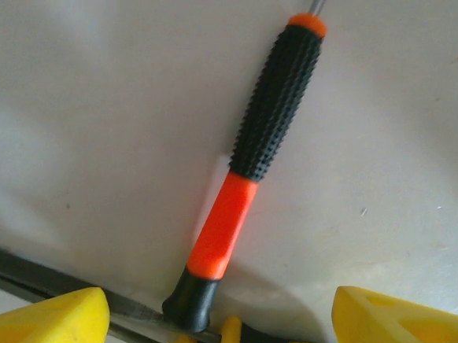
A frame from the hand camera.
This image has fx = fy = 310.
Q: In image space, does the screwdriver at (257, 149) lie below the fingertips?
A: no
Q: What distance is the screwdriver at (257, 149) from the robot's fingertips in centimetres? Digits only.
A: 4.8
